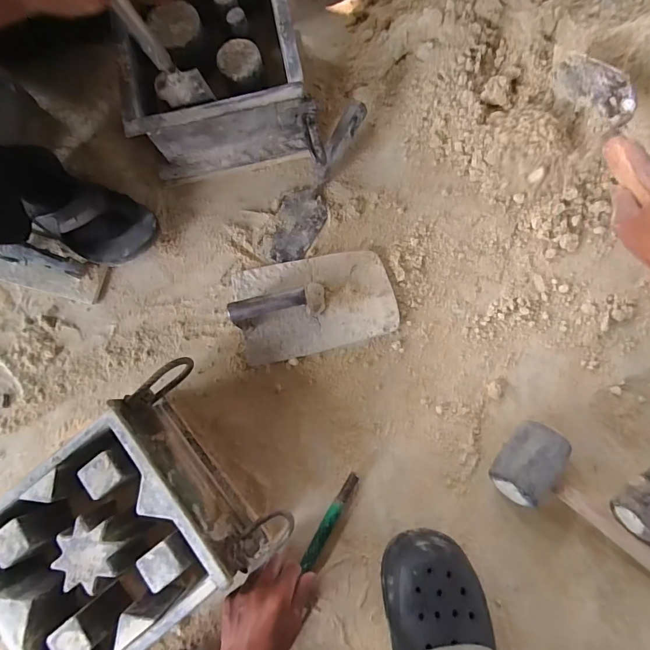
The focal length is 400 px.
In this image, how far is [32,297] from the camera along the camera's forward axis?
625mm

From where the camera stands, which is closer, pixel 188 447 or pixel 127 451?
pixel 127 451

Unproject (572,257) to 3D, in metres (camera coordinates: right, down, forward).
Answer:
(0.368, -0.100, 0.589)

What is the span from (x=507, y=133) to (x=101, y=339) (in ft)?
2.221

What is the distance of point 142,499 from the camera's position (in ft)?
1.410

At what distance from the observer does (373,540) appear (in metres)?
0.529

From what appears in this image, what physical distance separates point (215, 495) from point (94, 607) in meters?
0.165

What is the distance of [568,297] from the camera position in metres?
0.582

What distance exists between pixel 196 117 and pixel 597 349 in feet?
2.102

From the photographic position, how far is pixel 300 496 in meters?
0.548

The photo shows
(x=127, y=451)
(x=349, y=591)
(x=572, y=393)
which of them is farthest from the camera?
(x=572, y=393)

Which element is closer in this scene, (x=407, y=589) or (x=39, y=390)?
(x=407, y=589)

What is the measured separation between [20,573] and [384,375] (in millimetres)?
499

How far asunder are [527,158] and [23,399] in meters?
0.820

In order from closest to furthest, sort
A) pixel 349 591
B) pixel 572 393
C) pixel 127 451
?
pixel 127 451
pixel 349 591
pixel 572 393

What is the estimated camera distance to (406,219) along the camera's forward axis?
60.3 cm

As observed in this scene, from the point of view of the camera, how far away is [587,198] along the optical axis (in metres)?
0.585

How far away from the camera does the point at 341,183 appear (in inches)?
24.31

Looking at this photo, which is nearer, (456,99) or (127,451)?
(127,451)

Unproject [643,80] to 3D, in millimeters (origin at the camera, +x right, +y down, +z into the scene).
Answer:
(413, -318, 514)

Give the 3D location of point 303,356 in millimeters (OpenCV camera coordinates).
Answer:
(-32, 45, 573)

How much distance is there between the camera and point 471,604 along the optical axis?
46.5 centimetres

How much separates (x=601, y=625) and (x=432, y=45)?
2.776 ft
